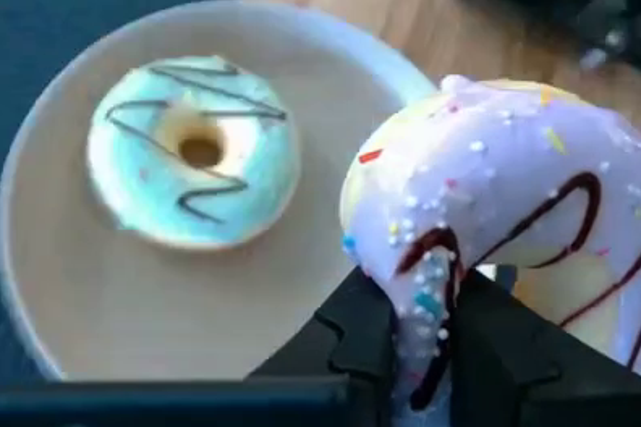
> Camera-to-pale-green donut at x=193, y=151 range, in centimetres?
I'd estimate 21.9 cm.
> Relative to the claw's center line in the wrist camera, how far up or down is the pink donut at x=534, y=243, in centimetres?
I'd say 1.3 cm up.
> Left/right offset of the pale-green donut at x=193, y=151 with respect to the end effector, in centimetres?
It comes to 8.7 cm to the left.
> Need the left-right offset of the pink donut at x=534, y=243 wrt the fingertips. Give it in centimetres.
Best guess: 1.9 cm to the right.
